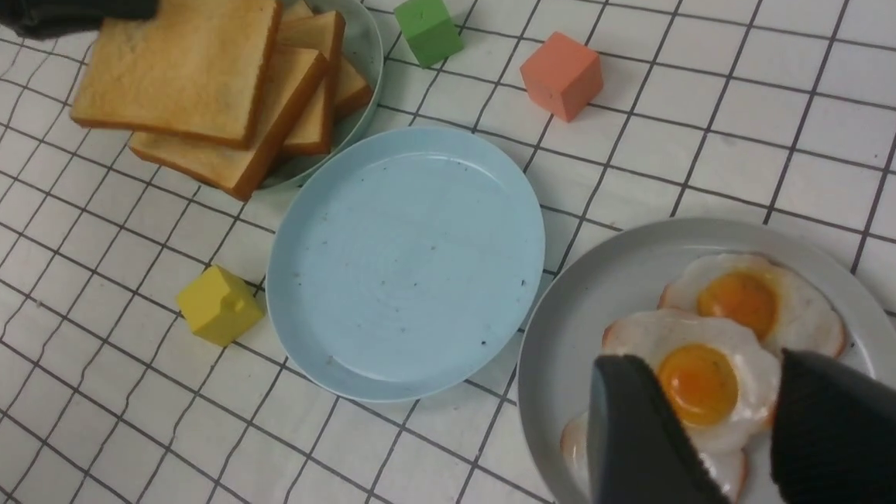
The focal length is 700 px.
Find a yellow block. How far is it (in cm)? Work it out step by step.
Location: (219, 303)
Edge pixels: (191, 331), (246, 283)
Apparent span = √((246 - 191)² + (331 - 283)²) = 73 px
True span ≈ 5.1 cm
Distance = focal length × true span / apparent span = 700 × 5.1 / 73 = 48.9 cm
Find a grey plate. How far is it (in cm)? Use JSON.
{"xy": [578, 310], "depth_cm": 40.7}
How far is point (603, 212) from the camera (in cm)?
43.0
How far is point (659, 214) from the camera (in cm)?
41.7
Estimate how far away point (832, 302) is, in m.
0.36
